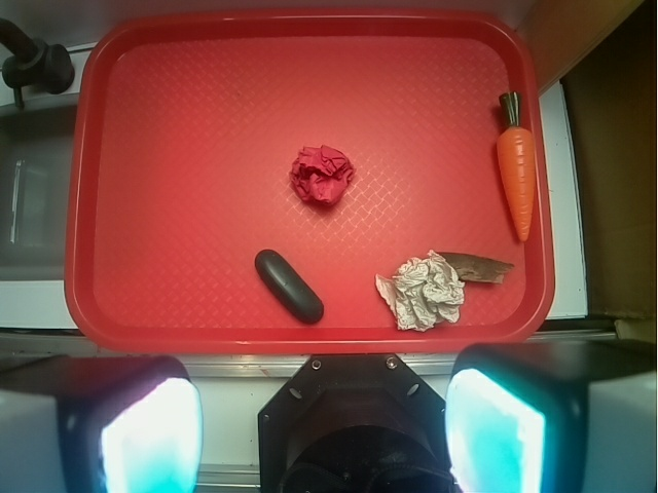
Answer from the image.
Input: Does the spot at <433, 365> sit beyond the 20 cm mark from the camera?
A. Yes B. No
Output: A
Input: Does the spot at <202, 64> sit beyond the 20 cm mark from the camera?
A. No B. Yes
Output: B
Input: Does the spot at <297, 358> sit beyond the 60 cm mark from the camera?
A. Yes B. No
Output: B
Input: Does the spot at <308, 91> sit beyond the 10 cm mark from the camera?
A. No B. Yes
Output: B
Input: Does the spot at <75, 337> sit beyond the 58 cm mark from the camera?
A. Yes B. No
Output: B
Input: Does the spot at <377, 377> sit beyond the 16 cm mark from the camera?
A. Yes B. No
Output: A
